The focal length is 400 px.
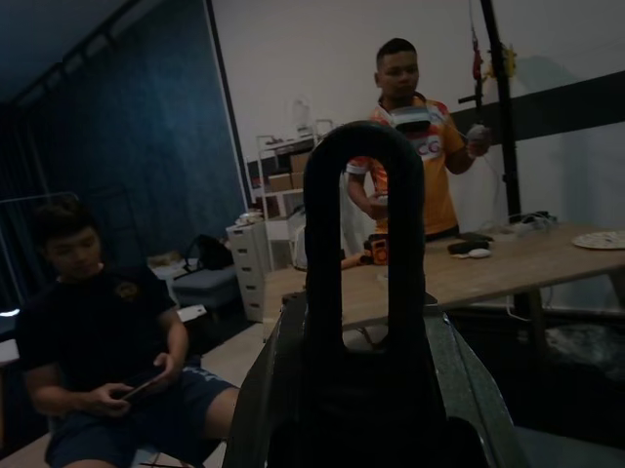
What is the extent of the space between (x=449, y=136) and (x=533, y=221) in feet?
1.417

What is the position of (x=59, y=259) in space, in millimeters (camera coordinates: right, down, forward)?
(-672, 66, 1043)

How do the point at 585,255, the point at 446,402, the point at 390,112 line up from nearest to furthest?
the point at 446,402
the point at 585,255
the point at 390,112

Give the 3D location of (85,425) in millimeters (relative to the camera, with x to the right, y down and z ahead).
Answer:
(-592, 496, 1025)

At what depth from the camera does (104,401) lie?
0.999 m

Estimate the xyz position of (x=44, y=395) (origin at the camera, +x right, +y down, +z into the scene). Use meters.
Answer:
(-0.747, 0.447, 1.098)

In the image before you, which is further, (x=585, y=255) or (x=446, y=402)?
(x=585, y=255)

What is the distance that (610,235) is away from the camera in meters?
1.128

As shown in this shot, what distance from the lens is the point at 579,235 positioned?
3.963 feet

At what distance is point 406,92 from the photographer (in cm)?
141.5

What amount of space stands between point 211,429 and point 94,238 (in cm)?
60.6

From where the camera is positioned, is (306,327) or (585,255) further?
(585,255)

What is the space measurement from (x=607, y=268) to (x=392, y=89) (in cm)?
87.8

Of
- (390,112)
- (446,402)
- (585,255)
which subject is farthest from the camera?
(390,112)

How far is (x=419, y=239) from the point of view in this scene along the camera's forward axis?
0.262 ft

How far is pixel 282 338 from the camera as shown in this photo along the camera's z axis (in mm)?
81

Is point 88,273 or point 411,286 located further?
point 88,273

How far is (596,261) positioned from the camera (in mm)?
960

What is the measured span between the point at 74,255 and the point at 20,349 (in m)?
0.328

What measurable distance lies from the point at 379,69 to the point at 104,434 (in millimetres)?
1411

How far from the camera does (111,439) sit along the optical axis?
1.002 m

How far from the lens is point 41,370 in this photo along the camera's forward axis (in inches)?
43.72

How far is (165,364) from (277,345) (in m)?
1.180
